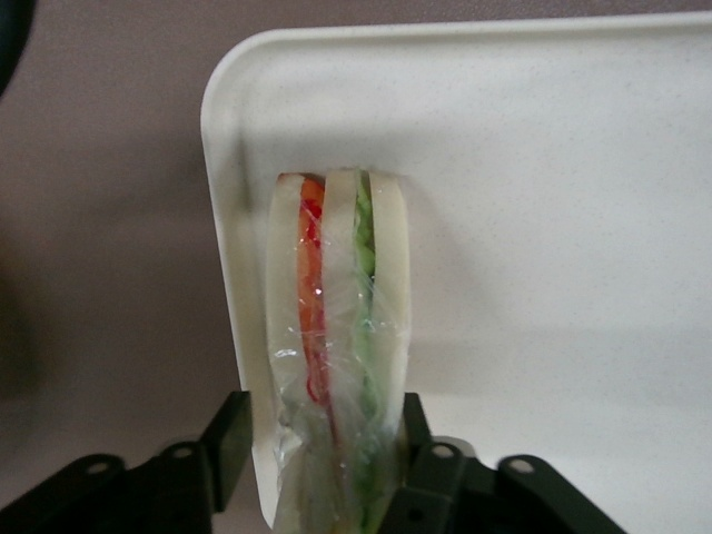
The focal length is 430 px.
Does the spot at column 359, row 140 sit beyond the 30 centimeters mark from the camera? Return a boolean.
false

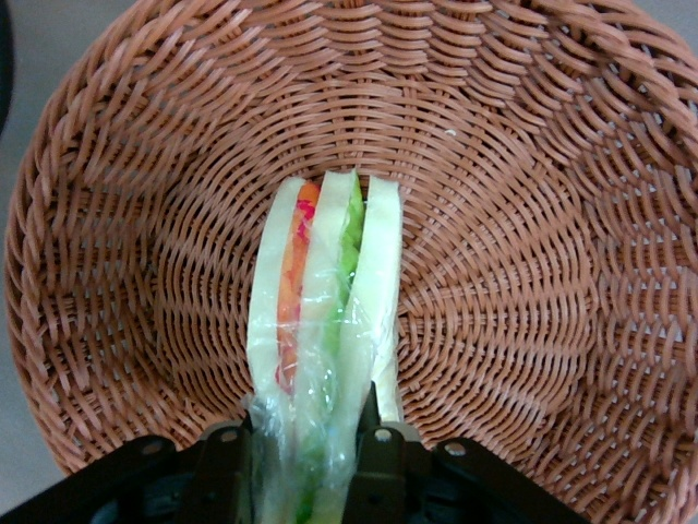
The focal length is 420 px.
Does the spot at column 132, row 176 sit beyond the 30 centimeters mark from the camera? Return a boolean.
false

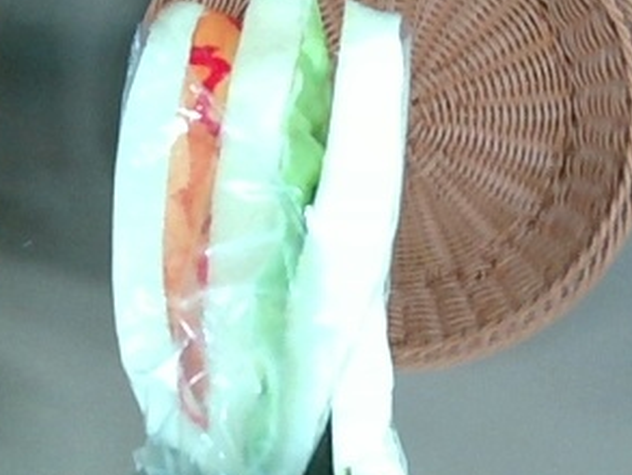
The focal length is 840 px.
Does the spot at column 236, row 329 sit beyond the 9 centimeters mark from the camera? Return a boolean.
true

